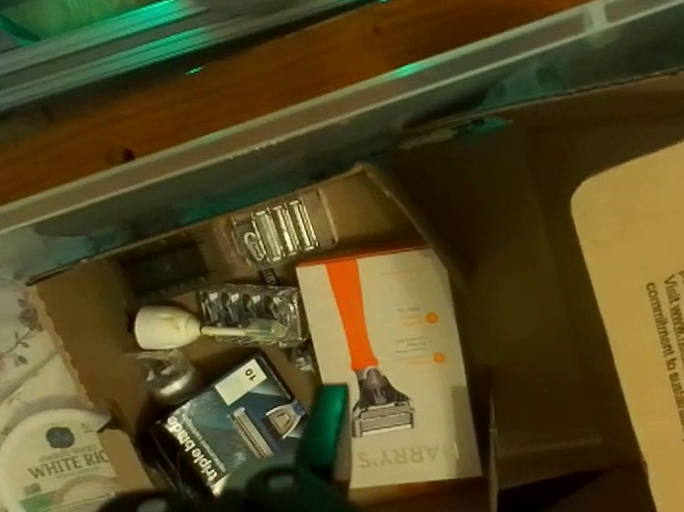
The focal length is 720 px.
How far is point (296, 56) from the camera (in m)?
0.402
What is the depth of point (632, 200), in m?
0.272
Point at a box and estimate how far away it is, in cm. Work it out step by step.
Position in the image: (376, 295)
Edges: (324, 382), (462, 356)
Size in the image = √((462 - 324)² + (382 - 356)²) = 140 px
Real size ≈ 10.8 cm
Distance from the camera = focal length × real size / size in the image = 720 × 10.8 / 140 = 55.5 cm
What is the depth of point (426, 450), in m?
0.564
